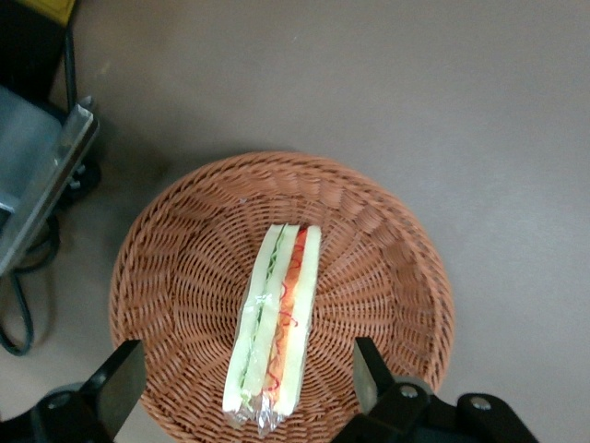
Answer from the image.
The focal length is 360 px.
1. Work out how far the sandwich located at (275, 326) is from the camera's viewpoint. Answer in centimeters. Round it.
Roughly 26 centimeters.
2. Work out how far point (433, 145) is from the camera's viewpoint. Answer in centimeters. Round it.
Roughly 32 centimeters.
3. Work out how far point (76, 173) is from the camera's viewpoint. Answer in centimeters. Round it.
Roughly 33 centimeters.
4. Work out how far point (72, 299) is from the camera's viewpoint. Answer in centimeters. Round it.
Roughly 38 centimeters.
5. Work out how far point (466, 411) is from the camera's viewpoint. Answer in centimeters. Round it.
Roughly 10 centimeters.
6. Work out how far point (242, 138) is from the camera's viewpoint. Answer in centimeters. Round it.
Roughly 34 centimeters.
